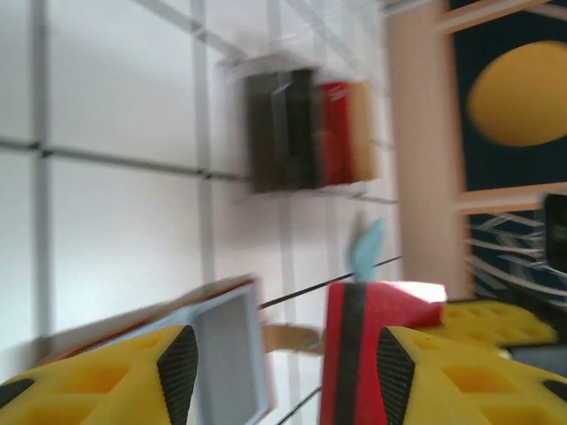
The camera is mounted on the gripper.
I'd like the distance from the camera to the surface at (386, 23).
about 0.697 meters

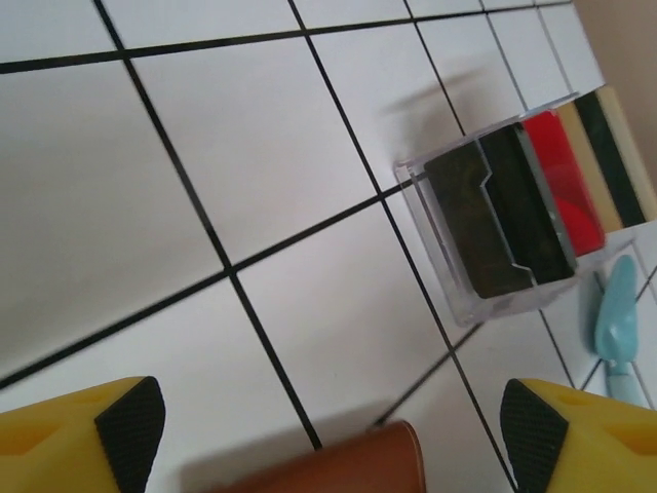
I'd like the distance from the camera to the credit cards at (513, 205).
about 0.219 meters

